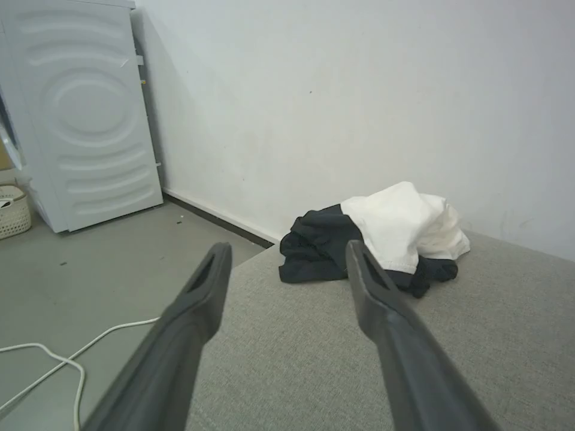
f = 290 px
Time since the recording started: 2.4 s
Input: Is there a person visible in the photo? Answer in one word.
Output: No
Input: Point column 140, row 274 and point column 502, row 354: which of them is farther from the lens? Reply in plain English.
Output: Point column 140, row 274.
Input: In this picture, how far from the camera is the garment at pixel column 392, row 230 (millimetres)? Reply in plain English.
Output: Its depth is about 323 millimetres.
Input: Tell me if the white washing machine at pixel column 73, row 114 is nearer to the camera than 460 millimetres. (Y/N)
Output: N
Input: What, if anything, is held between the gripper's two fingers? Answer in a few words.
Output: Nothing, it is empty
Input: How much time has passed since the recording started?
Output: 2.4 seconds have passed since the recording started.
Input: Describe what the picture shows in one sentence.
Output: Two dark gripper fingers reach over a grey surface where black and white cloth lies crumpled against a pale wall, with a white appliance-like panel, a basket and a white cable on the left.
